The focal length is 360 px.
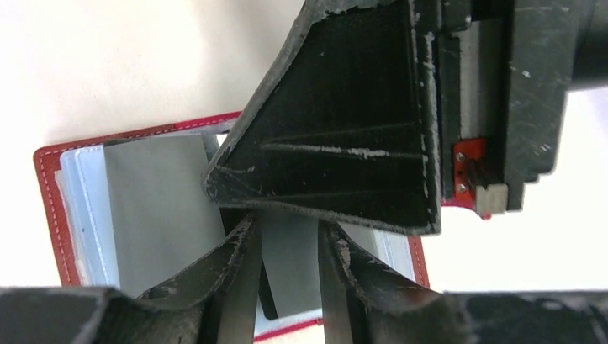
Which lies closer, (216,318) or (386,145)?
(216,318)

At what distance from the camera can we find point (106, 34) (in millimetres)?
154

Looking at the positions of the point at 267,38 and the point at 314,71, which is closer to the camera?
the point at 314,71

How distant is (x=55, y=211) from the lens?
0.488 feet

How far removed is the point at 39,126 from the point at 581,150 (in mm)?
264

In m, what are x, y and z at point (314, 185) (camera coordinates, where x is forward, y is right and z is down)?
(0.110, 0.003, 0.004)

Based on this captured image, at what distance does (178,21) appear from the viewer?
6.29 inches

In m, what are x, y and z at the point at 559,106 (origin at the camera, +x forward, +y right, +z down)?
(0.071, 0.050, -0.013)

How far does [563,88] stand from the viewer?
0.070m

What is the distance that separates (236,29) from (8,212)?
12.4 cm

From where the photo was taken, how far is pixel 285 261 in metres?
0.157

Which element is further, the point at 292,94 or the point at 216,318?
the point at 292,94

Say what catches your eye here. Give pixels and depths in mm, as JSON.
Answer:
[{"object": "red card holder", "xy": [49, 209], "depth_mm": 148}]

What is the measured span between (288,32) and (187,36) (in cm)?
4.5

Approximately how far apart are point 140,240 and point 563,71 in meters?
0.146

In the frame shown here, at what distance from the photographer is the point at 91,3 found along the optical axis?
15.3 cm

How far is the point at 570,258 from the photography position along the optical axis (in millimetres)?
194

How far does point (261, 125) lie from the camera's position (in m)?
0.105
